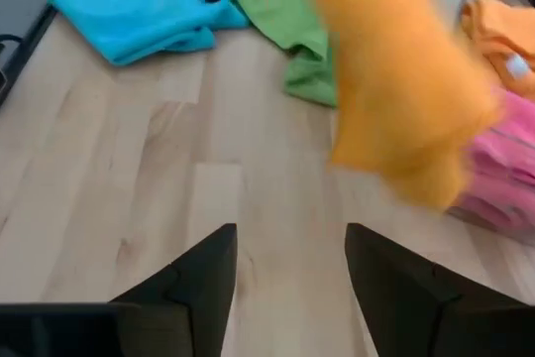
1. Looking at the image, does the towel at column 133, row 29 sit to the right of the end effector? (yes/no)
No.
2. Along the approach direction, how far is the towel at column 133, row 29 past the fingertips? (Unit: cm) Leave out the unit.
30.7
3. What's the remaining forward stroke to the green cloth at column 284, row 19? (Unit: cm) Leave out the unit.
39.3
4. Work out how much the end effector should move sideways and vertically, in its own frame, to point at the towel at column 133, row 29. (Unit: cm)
16.3 left / 8.9 up
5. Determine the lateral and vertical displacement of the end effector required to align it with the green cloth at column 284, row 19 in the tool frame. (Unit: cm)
1.5 right / 10.8 up
